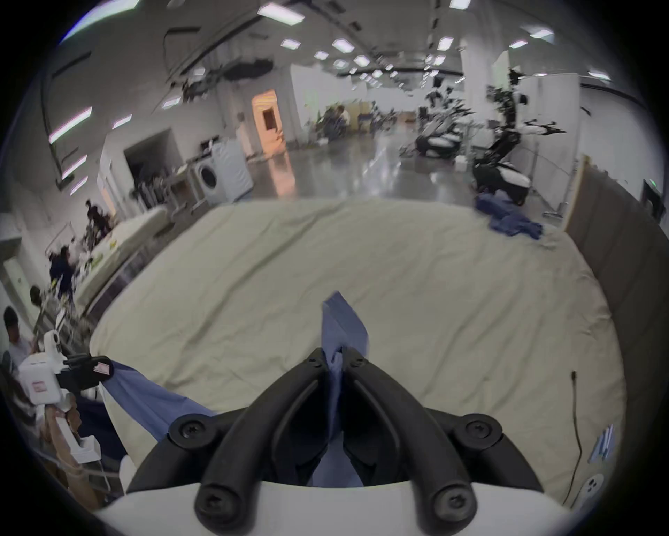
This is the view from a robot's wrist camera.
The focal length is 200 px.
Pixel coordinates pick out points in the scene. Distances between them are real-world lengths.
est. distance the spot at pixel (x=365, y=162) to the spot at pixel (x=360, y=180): 1.1 m.
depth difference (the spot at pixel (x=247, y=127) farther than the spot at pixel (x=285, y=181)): 2.6 m.
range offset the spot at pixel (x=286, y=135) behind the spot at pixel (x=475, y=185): 4.1 m.
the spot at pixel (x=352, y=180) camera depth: 2.5 m.
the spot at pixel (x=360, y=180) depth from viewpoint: 2.5 m.
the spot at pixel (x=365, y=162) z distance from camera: 3.2 m.
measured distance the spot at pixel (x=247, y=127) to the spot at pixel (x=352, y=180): 6.2 m.
